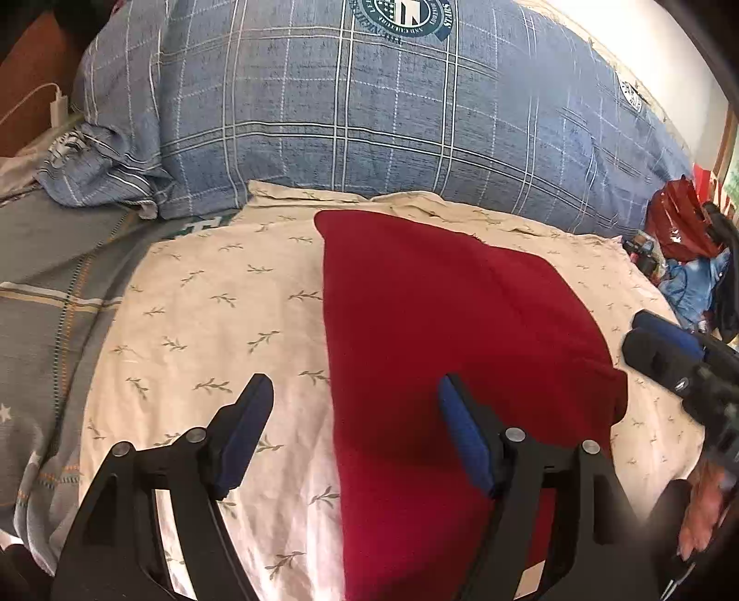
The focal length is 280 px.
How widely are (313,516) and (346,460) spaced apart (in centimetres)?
5.1

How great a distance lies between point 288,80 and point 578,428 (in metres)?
0.44

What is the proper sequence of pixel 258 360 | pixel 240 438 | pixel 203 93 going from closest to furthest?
pixel 240 438, pixel 258 360, pixel 203 93

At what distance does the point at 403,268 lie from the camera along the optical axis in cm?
17.3

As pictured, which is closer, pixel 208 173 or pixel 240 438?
pixel 240 438

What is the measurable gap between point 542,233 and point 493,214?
0.10 metres

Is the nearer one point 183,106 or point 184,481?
point 184,481

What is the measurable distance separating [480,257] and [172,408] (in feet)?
0.77

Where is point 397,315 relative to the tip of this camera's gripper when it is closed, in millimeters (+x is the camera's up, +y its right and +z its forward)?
(28, 23, 20)

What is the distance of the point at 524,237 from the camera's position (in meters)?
0.36

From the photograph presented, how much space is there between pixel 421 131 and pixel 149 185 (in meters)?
0.37

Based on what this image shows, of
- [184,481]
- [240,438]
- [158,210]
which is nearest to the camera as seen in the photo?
[184,481]

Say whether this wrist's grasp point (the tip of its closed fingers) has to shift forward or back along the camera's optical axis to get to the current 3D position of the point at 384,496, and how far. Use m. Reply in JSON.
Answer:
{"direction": "back", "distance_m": 0.032}

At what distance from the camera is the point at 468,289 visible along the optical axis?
16.7cm

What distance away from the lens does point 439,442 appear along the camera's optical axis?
10.9 centimetres

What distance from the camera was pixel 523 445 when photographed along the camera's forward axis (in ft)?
0.21

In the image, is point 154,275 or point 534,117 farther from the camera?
point 534,117

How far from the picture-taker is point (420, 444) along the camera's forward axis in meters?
0.11

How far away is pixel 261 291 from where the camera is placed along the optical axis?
0.22 meters

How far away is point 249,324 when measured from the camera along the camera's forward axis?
19.9 cm

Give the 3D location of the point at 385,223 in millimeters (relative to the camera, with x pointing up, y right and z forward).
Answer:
(59, 22, 206)

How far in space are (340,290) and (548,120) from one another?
18.45 inches

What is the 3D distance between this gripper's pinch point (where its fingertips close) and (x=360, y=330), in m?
0.03

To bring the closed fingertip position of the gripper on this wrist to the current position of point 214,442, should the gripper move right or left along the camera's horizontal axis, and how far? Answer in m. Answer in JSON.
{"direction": "left", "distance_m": 0.041}

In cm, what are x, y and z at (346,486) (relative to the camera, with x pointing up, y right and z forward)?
(-8.0, -0.4, 10.5)

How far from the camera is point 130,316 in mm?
197

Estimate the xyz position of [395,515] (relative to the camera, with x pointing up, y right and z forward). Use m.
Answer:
(-0.088, 0.016, 0.092)
